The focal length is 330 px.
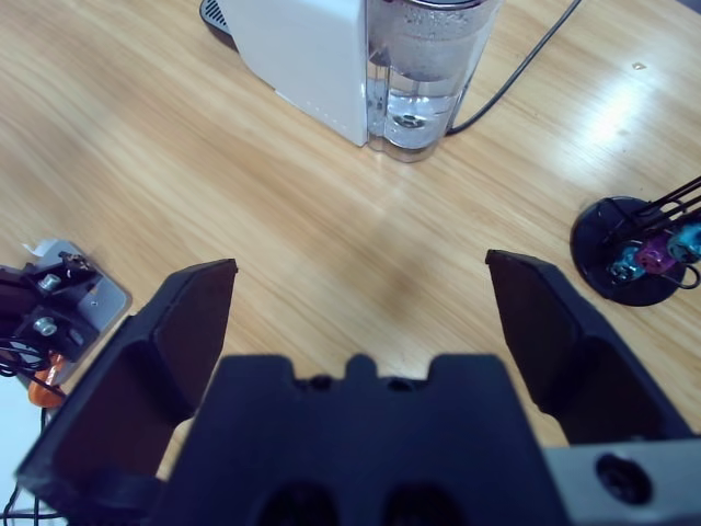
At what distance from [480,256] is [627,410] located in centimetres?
27.3

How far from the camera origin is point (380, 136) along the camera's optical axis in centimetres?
33.2

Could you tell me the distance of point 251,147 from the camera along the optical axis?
362mm

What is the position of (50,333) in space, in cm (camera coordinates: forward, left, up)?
(28.8, 27.9, -5.0)

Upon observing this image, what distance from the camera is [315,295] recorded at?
1.057ft

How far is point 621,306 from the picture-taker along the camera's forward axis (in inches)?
12.22

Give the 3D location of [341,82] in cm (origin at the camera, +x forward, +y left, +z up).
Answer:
(28.2, 1.6, 17.0)

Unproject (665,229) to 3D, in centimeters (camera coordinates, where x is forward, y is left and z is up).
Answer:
(24.7, -23.7, 3.8)

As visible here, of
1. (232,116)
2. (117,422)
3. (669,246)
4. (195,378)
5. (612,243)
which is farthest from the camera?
(232,116)

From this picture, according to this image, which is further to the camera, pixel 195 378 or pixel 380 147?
pixel 380 147

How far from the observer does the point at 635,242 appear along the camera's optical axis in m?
0.28

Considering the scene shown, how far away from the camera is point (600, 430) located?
73 mm

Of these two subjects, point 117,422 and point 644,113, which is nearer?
point 117,422

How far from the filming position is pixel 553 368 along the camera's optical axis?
8.4 cm

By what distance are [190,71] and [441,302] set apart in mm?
400

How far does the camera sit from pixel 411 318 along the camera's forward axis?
31.4 cm

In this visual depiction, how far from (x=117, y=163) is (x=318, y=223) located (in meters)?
0.24

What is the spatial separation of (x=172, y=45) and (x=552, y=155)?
1.540 ft

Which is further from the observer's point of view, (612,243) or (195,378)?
(612,243)

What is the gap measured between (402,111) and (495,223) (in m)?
0.14

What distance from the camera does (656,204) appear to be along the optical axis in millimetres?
291

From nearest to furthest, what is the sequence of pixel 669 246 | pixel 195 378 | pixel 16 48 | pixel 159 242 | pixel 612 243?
pixel 195 378, pixel 669 246, pixel 612 243, pixel 159 242, pixel 16 48

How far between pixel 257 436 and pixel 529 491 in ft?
0.13
